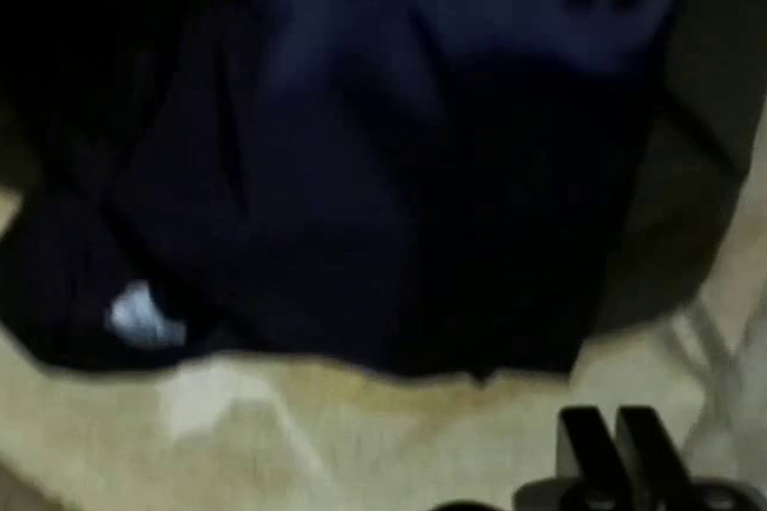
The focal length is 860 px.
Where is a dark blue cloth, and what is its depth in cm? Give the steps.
Pixel: (363, 229)
Edge pixels: (45, 168), (636, 168)
Size in the image = 636 − 45 = 591 px
Actual size ≈ 18.9 cm
Depth = focal length × actual size ÷ size in the image = 860 × 18.9 ÷ 591 = 27.5 cm
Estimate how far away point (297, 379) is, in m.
0.350
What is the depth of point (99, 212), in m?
0.278
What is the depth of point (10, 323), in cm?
28.8
